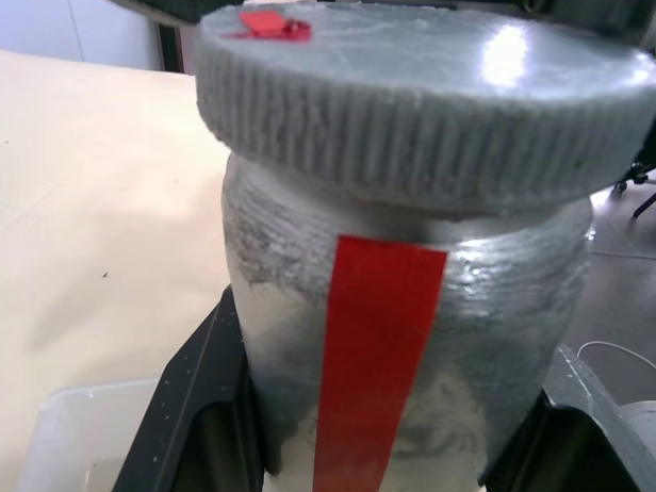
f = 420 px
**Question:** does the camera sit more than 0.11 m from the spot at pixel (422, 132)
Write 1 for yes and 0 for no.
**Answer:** 0

